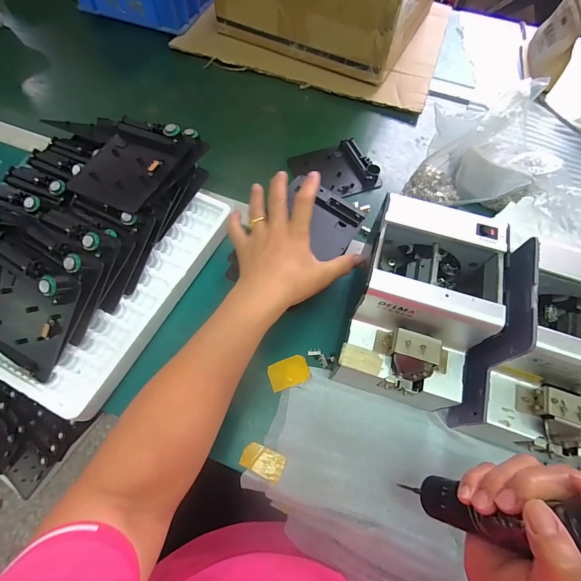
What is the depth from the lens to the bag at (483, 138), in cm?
48.2
